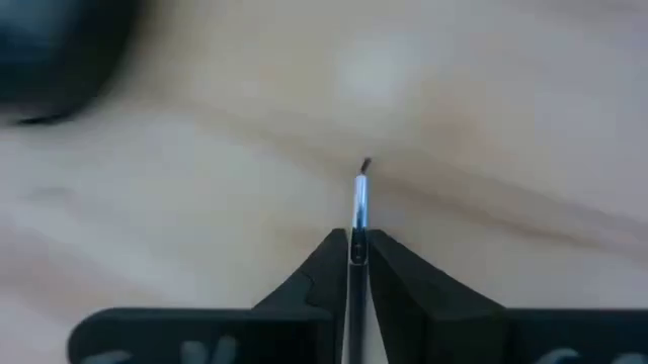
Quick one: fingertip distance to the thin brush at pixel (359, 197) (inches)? ~0.6 inches
